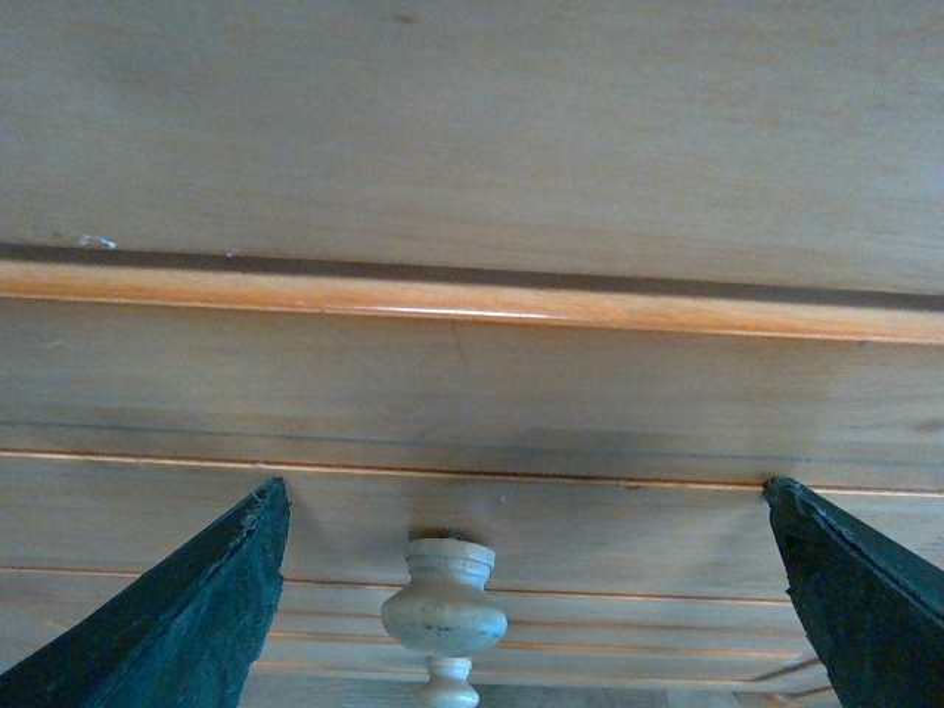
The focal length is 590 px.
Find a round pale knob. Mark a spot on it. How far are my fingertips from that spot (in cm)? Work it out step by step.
Where the fingertips would meet: pixel (519, 493), depth ≈ 10.0 cm
Round pale knob: pixel (444, 602), depth ≈ 10.9 cm
Ahead = object depth − fingertip depth = 10.9 − 10.0 = 0.9 cm
Right of the fingertips ≈ -1.3 cm
Down from the fingertips ≈ 2.2 cm
Distance = √(ahead² + right² + down²) = √(0.9² + (-1.3)² + 2.2²) = 2.7 cm
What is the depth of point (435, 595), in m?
0.11
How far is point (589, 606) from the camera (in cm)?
16.1
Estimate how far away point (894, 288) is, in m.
0.06
